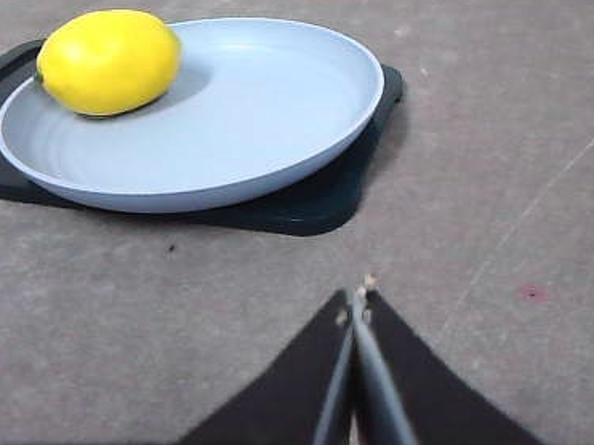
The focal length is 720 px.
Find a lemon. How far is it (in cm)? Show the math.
Pixel: (106, 63)
Endpoints: (108, 10), (108, 114)
Span in the image = 114 − 10 = 104 px
True span ≈ 5.8 cm
Depth = focal length × true span / span in the image = 720 × 5.8 / 104 = 40.2 cm
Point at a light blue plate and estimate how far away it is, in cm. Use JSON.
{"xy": [269, 98], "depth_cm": 41.8}
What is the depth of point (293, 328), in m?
0.284
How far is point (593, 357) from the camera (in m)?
0.265
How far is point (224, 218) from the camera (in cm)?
33.8
